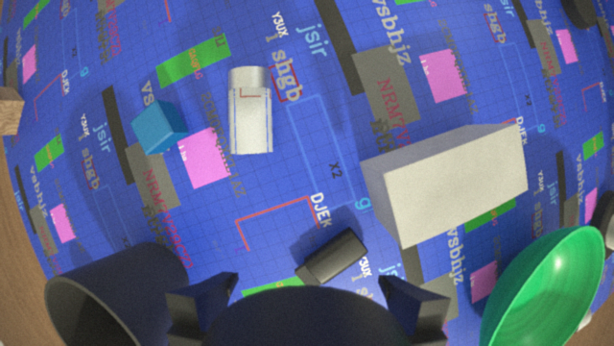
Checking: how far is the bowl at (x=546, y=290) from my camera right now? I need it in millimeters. 184mm
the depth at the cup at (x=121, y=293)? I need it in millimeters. 106mm
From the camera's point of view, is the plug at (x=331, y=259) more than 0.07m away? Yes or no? Yes
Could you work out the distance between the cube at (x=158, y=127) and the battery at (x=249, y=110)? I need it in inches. 2.3in
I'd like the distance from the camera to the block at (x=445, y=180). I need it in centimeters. 11.8cm
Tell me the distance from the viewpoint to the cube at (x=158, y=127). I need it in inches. 5.7in
